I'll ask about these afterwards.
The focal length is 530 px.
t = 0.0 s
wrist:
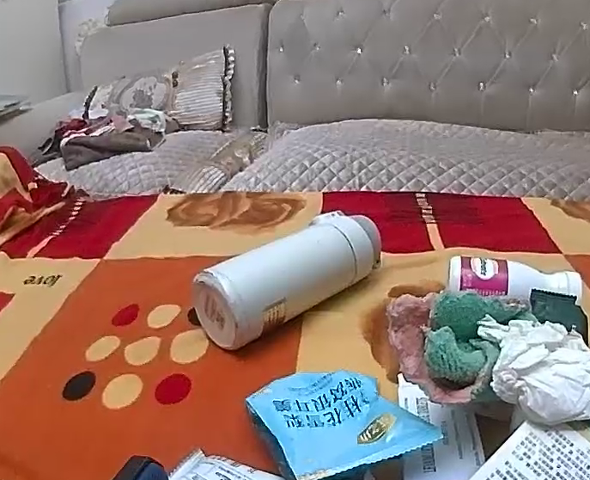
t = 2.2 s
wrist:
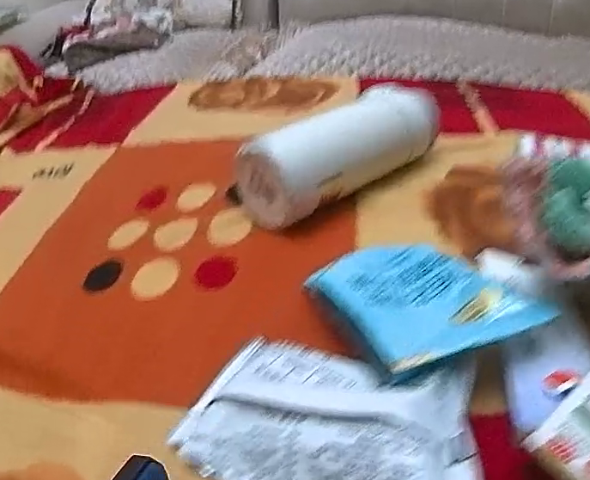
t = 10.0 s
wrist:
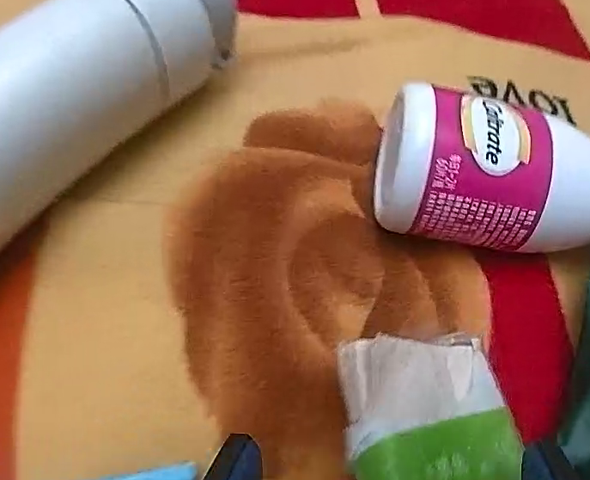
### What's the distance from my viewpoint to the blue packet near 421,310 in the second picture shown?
23.6cm

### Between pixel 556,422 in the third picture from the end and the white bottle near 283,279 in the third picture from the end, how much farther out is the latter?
20.4cm

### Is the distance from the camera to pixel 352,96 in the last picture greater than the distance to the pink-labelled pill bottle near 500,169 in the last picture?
yes

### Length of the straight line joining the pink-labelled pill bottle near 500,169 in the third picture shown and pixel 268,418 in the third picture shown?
9.6cm

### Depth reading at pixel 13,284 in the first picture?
56.0cm

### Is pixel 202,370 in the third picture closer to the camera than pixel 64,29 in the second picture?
yes

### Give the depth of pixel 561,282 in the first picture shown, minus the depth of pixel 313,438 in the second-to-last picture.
18.8cm

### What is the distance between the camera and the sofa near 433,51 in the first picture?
157.1cm

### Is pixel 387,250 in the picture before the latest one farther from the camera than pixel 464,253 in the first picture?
no

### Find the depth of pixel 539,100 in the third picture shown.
22.6cm

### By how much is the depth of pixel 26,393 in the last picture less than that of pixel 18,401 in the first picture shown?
21.9cm

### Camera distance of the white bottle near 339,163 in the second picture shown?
35.3cm

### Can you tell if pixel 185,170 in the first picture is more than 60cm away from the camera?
yes

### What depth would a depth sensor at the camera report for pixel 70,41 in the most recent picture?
14.8cm

